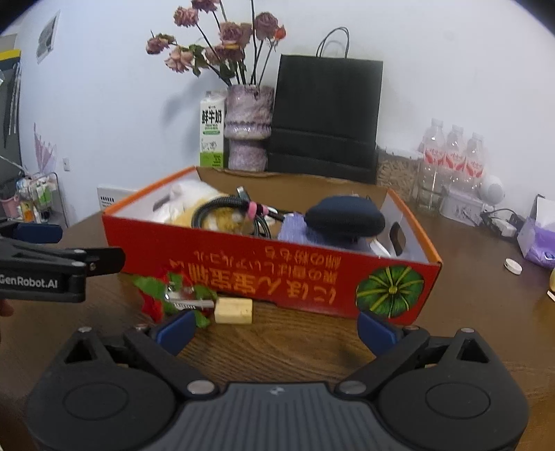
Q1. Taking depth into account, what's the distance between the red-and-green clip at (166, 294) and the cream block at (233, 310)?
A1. 5.8 centimeters

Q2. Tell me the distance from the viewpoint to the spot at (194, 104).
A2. 73.8 centimeters

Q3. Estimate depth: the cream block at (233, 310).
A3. 21.2 centimeters

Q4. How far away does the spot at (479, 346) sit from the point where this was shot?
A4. 6.6 centimeters

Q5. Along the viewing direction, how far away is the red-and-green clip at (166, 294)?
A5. 18.5 centimeters

